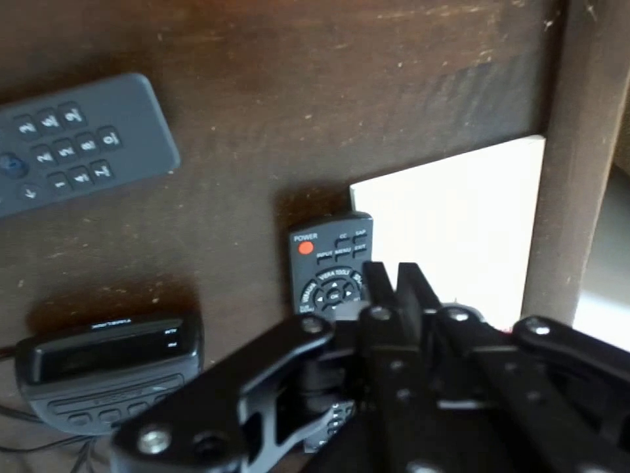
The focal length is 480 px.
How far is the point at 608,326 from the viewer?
553mm

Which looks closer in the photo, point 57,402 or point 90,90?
point 90,90

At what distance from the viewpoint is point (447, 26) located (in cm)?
24.6

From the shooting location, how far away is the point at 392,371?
96mm

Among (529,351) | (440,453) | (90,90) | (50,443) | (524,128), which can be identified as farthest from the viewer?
(50,443)

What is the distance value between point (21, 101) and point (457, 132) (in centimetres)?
22.1

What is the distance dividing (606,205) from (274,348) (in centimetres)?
69.3

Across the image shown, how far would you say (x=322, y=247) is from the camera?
27.0 centimetres

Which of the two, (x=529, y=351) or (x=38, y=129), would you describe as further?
(x=38, y=129)

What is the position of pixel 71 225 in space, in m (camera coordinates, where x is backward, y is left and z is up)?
(-0.247, 0.126, 0.006)

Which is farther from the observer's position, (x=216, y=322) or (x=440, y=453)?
(x=216, y=322)

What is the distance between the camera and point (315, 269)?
0.908ft

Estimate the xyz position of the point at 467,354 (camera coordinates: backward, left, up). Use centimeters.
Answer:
(-10.8, -3.4, -2.6)

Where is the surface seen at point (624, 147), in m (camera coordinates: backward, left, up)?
(-0.617, -0.389, 0.112)

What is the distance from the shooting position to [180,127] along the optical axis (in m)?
0.235

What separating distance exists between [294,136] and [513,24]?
129 millimetres

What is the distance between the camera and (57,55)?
0.203 meters

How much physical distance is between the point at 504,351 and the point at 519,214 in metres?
0.242

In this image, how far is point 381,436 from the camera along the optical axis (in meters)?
0.077

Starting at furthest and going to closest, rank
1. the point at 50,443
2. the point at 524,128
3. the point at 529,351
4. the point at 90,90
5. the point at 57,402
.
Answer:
the point at 50,443 → the point at 524,128 → the point at 57,402 → the point at 90,90 → the point at 529,351

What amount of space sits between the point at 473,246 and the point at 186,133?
20.3cm

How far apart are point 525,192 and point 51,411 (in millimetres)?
308

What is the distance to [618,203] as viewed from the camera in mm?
664
